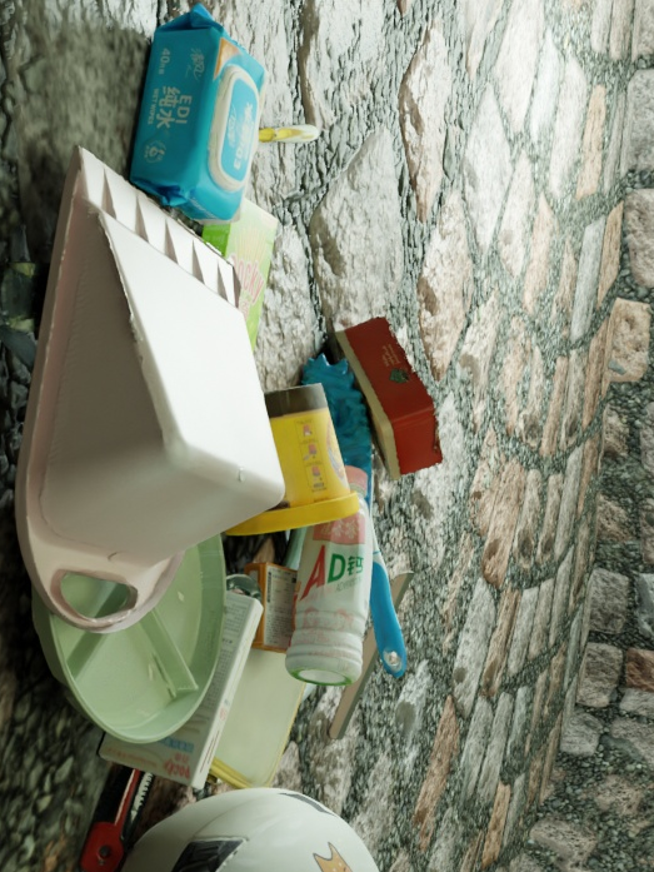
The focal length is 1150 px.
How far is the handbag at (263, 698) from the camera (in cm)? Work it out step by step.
Edges: (283, 653), (237, 787)
Actual span parallel to the image plane ≈ 13.0 cm
Span in pixels = sqrt((283 - 237)^2 + (787 - 653)^2) = 142 px
Distance from the camera = focal length * actual span / span in pixels = 1150 * 13.0 / 142 = 105.3 cm
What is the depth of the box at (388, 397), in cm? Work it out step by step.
Edges: (365, 321), (424, 468)
Actual span parallel to the image plane ≈ 16.3 cm
Span in pixels = sqrt((424 - 365)^2 + (468 - 321)^2) = 158 px
Distance from the camera = focal length * actual span / span in pixels = 1150 * 16.3 / 158 = 118.6 cm
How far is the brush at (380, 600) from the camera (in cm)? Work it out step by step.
Edges: (321, 354), (407, 666)
Actual span parallel to the image plane ≈ 32.1 cm
Span in pixels = sqrt((407 - 321)^2 + (666 - 354)^2) = 324 px
Distance from the camera = focal length * actual span / span in pixels = 1150 * 32.1 / 324 = 113.9 cm
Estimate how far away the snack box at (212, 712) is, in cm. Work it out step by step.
Edges: (229, 591), (164, 779)
Actual span parallel to the image plane ≈ 16.0 cm
Span in pixels = sqrt((229 - 164)^2 + (779 - 591)^2) = 199 px
Distance from the camera = focal length * actual span / span in pixels = 1150 * 16.0 / 199 = 92.5 cm
